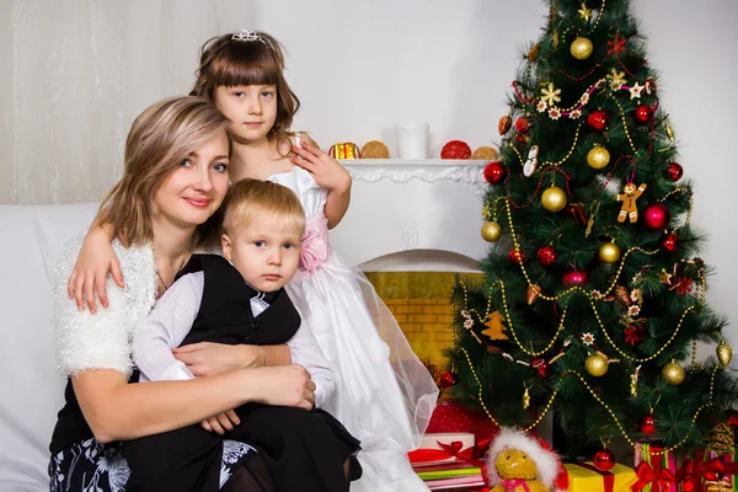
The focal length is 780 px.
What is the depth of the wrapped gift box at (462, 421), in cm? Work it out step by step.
Opposite edges: (431, 416), (497, 431)
Physical span ≈ 26.7 cm
Apparent span = √((497 − 431)² + (431 − 416)²) = 68 px
Depth = focal length × physical span / apparent span = 780 × 26.7 / 68 = 306.3 cm
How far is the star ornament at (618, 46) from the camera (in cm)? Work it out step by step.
Opposite edges: (616, 34), (616, 56)
Physical span ≈ 7.7 cm
Apparent span = 56 − 34 = 22 px
Depth = focal length × physical span / apparent span = 780 × 7.7 / 22 = 273.0 cm
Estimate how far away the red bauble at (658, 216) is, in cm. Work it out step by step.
Opposite edges: (656, 203), (656, 230)
Physical span ≈ 8.9 cm
Apparent span = 230 − 203 = 27 px
Depth = focal length × physical span / apparent span = 780 × 8.9 / 27 = 257.1 cm
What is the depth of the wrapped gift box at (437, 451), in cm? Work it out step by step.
Opposite edges: (408, 453), (475, 445)
Physical span ≈ 25.3 cm
Apparent span = √((475 − 408)² + (453 − 445)²) = 67 px
Depth = focal length × physical span / apparent span = 780 × 25.3 / 67 = 294.5 cm
